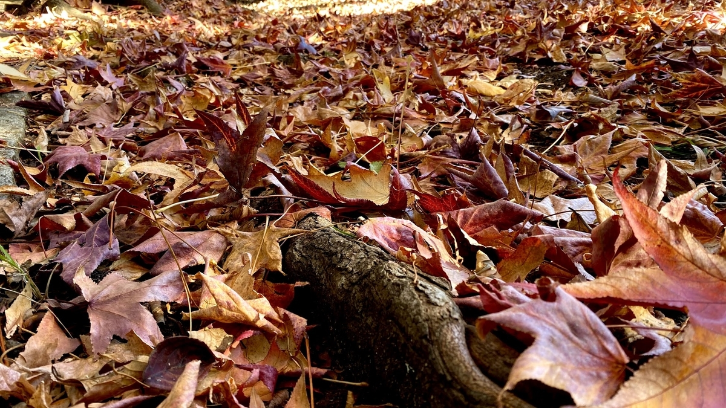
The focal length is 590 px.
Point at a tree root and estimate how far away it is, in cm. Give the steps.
Pixel: (391, 322)
Endpoints: (291, 239), (518, 407)
Size in pixels = √((518 - 291)² + (407 - 239)²) = 282 px
True size ≈ 24.7 cm
Distance = focal length × true size / size in pixels = 590 × 24.7 / 282 = 51.7 cm
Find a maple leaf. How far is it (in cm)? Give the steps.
Pixel: (565, 347)
Endpoints: (507, 309), (618, 385)
Size in pixels = √((618 - 507)² + (385 - 309)²) = 135 px
True size ≈ 8.8 cm
Distance = focal length × true size / size in pixels = 590 × 8.8 / 135 = 38.5 cm
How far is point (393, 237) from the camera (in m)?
0.627
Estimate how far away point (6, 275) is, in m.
0.683
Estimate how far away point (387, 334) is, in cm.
51.2
